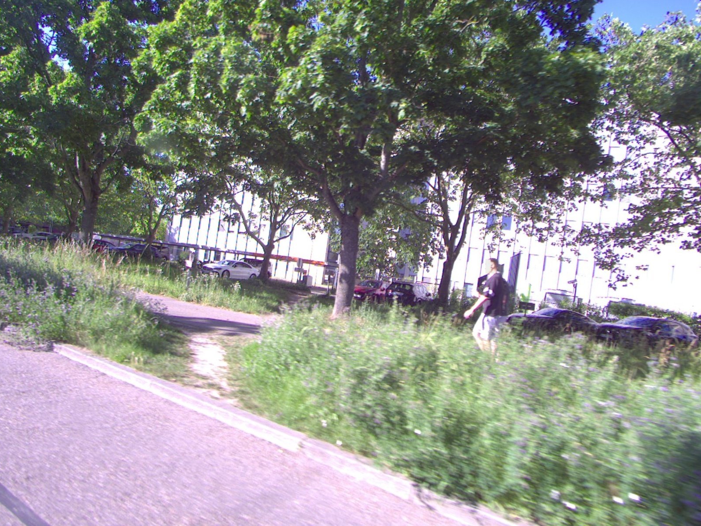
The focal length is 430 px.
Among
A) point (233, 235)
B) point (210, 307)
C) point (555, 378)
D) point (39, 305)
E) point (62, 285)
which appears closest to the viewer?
point (555, 378)

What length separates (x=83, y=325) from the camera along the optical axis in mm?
5665

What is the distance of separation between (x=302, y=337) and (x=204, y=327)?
3602mm

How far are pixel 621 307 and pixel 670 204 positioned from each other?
12.8 m

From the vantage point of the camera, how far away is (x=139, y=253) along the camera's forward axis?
3127cm

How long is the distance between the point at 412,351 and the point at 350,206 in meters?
6.86

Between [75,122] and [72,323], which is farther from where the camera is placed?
[75,122]

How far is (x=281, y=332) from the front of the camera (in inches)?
232

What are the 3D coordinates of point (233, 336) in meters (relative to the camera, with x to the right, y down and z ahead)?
(-2.09, 1.26, 7.67)

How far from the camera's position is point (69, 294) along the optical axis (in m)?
6.66

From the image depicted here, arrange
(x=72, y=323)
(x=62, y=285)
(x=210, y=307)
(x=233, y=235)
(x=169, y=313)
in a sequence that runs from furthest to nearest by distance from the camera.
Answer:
1. (x=233, y=235)
2. (x=210, y=307)
3. (x=169, y=313)
4. (x=62, y=285)
5. (x=72, y=323)

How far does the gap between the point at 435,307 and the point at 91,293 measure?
16.2 m

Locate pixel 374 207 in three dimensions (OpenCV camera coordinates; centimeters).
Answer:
(68, -151, 1220)

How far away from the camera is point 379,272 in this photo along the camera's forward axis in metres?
35.7

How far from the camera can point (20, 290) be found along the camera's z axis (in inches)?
239

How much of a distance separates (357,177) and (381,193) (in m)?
2.71

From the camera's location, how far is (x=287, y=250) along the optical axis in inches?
2497

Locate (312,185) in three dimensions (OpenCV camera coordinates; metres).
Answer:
(-1.09, -2.15, 12.56)

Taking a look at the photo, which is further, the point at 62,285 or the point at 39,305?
the point at 62,285

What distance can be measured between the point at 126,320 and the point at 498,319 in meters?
5.66

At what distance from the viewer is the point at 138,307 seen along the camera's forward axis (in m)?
7.22

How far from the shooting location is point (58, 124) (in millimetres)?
12494

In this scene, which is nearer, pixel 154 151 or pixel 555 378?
pixel 555 378
